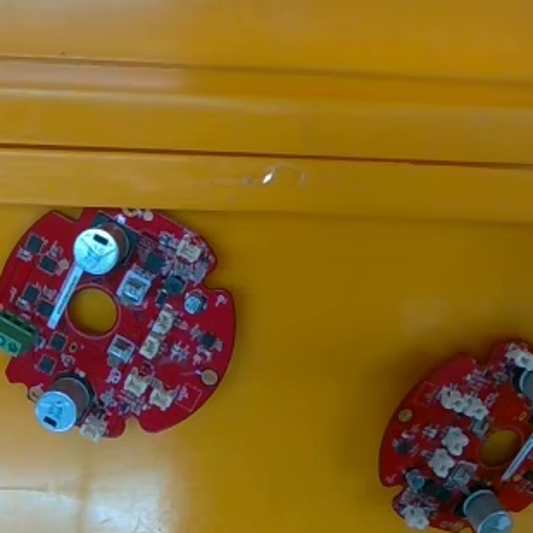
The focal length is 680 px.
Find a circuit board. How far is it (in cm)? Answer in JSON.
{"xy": [166, 344], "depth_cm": 25.4}
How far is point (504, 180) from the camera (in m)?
0.187
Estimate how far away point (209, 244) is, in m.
0.254
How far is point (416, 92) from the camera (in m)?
0.221
